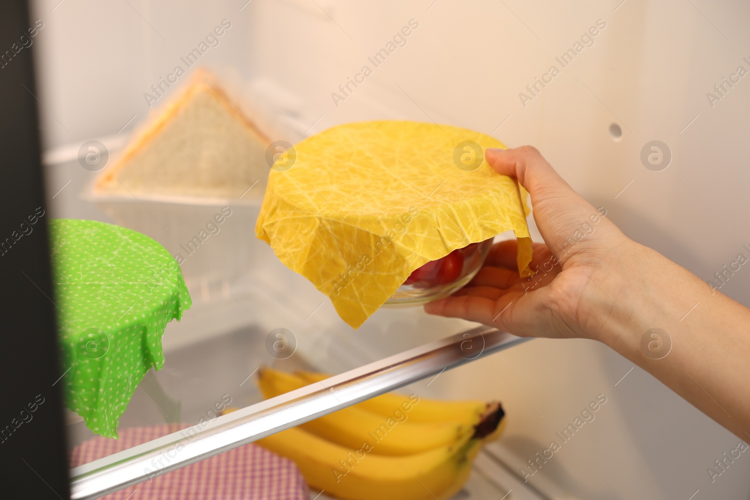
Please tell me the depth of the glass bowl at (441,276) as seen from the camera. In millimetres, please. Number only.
526
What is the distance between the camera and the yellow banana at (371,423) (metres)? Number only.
0.674
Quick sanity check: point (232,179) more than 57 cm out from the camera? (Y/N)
Y
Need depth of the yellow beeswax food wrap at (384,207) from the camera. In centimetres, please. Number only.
48.6
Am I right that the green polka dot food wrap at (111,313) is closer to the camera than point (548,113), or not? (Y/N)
Y
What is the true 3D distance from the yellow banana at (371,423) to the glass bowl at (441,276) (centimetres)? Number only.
19.3
